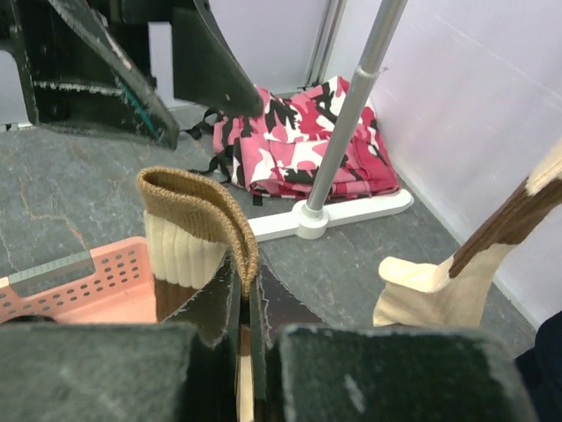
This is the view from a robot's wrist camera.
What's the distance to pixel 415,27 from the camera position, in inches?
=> about 25.7 inches
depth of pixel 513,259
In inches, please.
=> about 22.9 inches
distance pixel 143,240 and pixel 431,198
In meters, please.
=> about 0.497 meters
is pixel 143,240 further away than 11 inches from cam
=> yes
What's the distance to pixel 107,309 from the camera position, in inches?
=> about 17.1 inches
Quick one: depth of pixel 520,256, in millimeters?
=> about 573 millimeters
